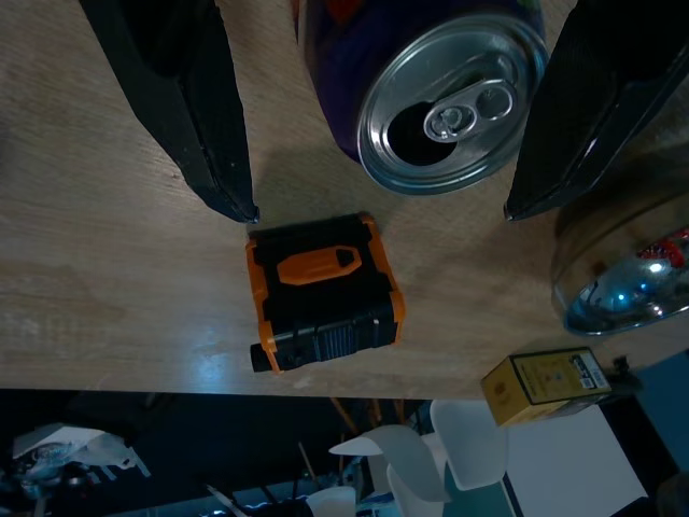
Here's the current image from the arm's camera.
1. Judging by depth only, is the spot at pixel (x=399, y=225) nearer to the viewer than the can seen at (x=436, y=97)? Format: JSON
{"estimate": false}
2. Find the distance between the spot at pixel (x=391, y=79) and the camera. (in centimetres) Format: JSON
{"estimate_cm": 11.5}
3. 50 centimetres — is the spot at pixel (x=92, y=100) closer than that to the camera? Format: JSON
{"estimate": true}
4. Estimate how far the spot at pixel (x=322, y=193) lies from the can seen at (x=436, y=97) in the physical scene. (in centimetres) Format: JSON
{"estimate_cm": 14.8}
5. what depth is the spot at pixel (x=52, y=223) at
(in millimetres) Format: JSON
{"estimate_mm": 237}
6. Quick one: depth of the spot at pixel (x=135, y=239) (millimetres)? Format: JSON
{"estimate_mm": 260}
